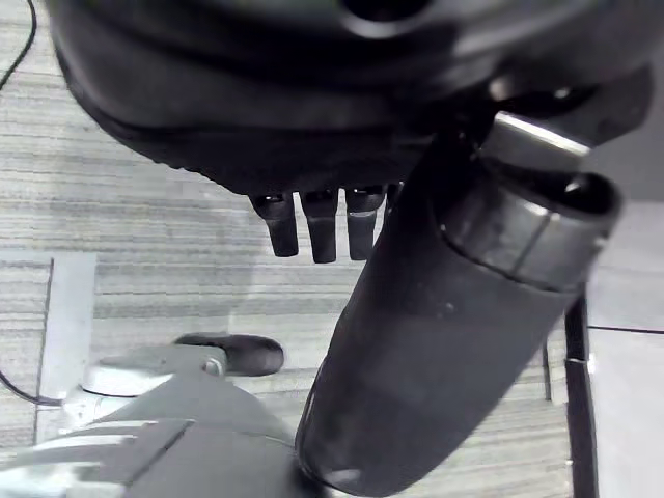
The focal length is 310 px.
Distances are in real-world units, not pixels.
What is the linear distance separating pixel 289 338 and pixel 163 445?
49.5 cm

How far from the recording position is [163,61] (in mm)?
43

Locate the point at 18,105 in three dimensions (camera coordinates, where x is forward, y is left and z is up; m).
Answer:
(0.563, 0.592, 0.280)

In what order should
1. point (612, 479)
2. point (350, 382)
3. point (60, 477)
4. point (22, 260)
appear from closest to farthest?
point (350, 382)
point (60, 477)
point (22, 260)
point (612, 479)

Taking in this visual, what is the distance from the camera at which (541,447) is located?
2.301 feet

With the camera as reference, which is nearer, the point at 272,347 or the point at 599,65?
the point at 599,65

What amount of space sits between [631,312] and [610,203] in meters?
0.794

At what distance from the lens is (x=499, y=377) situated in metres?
0.059

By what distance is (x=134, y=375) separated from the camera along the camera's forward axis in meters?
0.222

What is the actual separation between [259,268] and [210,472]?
515mm

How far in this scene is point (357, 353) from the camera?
2.64 inches

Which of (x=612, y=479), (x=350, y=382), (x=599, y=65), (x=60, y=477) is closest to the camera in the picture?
(x=599, y=65)

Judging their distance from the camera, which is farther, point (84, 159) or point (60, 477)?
point (84, 159)

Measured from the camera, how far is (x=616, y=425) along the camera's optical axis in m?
0.637

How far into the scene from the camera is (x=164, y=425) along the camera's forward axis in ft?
0.461

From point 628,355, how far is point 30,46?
1.292 m

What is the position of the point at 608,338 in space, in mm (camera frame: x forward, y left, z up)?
(659, -554, -166)

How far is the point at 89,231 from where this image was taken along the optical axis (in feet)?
1.846

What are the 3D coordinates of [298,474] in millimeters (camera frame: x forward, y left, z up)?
(123, 18, -84)

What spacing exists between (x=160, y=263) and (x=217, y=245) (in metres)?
0.102

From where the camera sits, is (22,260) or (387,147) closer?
(387,147)

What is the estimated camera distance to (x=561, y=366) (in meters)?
0.729

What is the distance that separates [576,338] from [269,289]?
0.704 m
